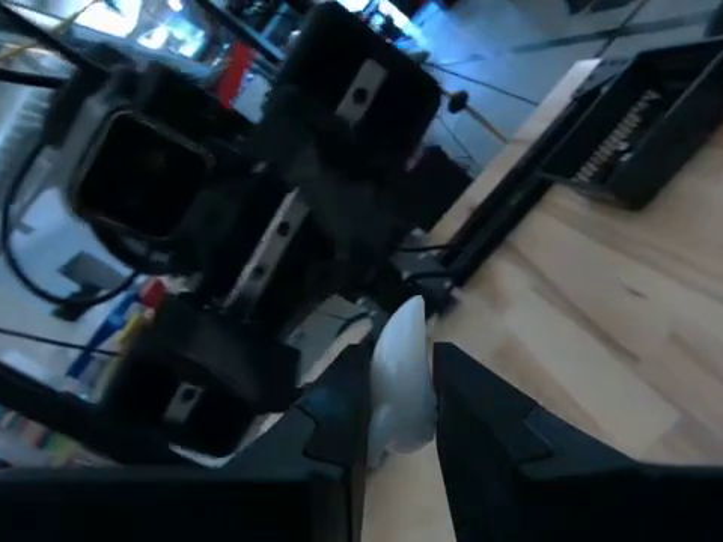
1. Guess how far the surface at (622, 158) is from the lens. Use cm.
48.2 centimeters.
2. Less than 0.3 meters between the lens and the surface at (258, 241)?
Yes.
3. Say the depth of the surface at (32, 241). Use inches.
134.6 inches.
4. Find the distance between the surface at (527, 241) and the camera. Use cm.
54.4 centimeters.
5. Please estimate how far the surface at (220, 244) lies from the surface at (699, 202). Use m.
0.378 meters.
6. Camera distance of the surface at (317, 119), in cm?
18.0 centimeters.
